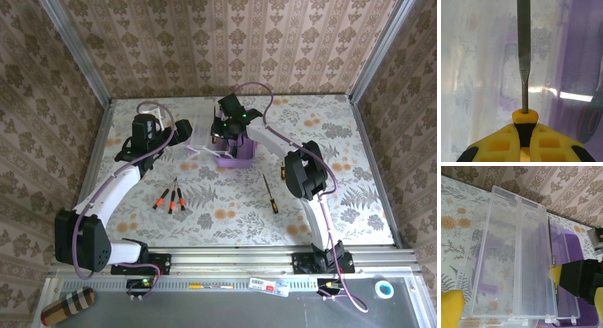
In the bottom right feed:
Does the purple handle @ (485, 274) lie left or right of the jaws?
left
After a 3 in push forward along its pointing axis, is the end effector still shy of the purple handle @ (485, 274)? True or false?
true
